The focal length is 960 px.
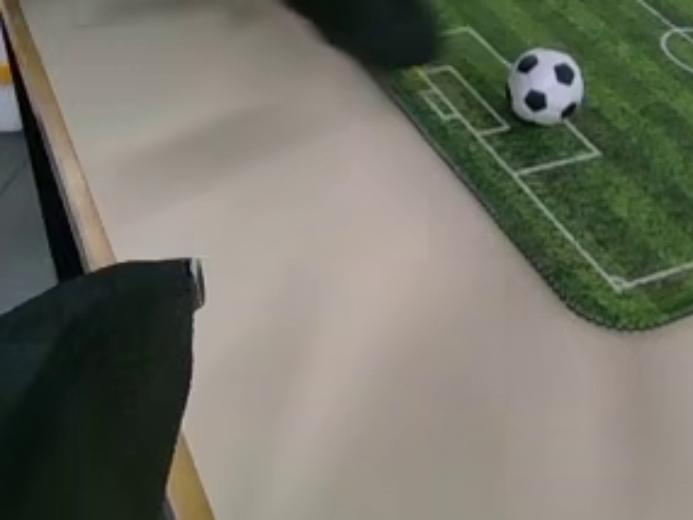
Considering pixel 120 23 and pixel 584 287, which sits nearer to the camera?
pixel 584 287

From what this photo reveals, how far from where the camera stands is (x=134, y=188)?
0.852ft

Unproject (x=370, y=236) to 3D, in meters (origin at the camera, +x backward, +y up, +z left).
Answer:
(-0.247, 0.006, -0.007)

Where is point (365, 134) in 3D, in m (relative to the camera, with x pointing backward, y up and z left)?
(-0.282, 0.037, -0.006)

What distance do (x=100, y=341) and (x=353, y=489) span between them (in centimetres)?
11.5

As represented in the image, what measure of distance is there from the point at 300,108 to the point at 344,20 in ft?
0.167

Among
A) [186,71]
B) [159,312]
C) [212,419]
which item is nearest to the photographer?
[159,312]

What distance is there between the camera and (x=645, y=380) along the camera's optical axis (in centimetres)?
21.1

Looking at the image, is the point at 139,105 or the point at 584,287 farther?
the point at 139,105

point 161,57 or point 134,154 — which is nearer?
point 134,154

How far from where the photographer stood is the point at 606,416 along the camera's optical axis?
0.665ft

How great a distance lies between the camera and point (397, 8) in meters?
0.243

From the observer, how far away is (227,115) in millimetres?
287

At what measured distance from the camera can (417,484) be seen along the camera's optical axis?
0.191 m

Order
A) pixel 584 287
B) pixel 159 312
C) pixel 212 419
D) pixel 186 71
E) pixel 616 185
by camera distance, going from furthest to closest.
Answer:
pixel 186 71 → pixel 616 185 → pixel 584 287 → pixel 212 419 → pixel 159 312

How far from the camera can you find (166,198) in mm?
257

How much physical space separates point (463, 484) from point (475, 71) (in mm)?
159

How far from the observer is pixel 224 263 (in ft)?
0.783

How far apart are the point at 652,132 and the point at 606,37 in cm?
6.0

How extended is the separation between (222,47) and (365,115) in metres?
0.058

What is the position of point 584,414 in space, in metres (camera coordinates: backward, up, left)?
(-0.203, -0.033, -0.051)

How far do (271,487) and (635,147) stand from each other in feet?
0.510

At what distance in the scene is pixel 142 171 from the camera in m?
0.265
